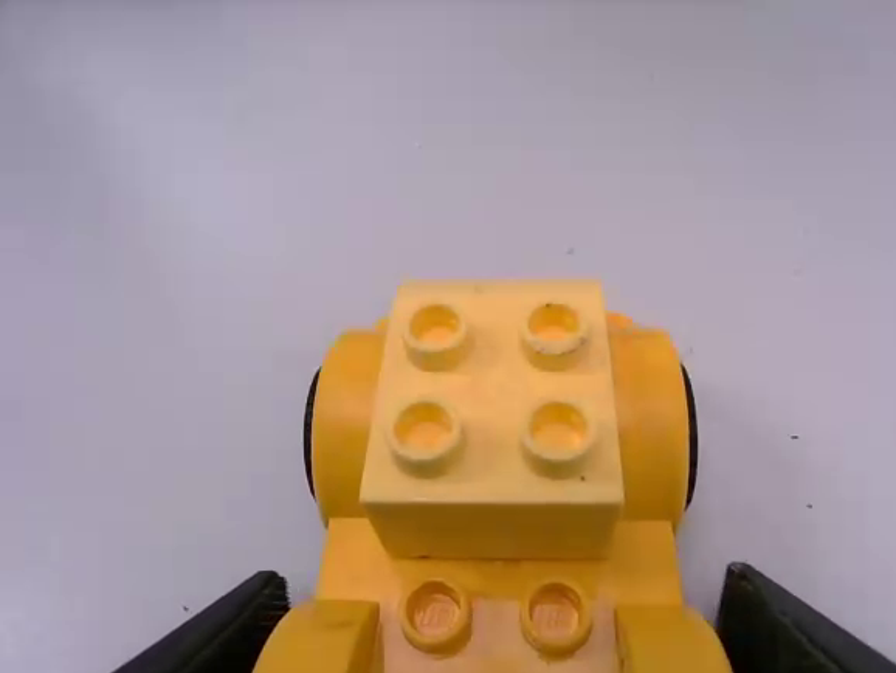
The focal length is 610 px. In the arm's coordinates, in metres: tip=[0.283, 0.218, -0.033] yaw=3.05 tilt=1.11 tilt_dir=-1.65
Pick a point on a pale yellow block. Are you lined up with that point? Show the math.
Pale yellow block: pixel (487, 503)
Where the gripper would land, going straight down: (502, 602)
Gap right in the picture ≈ 0.000 m
Gap up in the picture ≈ 0.002 m
Picture right, in the arm's axes = (cos(yaw), sin(yaw)) = (cos(3.05), sin(3.05)) = (-0.996, 0.091)
Picture up, in the arm's axes = (-sin(yaw), cos(yaw)) = (-0.091, -0.996)
Move = gap right * picture right + gap up * picture up = 0.000 * (-0.996, 0.091) + 0.002 * (-0.091, -0.996) = (0.000, -0.002) m
Goal = tip + move = (0.283, 0.218) + (0.000, -0.002) = (0.283, 0.216) m
Length of the move = sqrt(0.000^2 + (-0.002)^2) = 0.002 m
Lined up (within 0.02 m)? 0.002 < 0.02, so yes
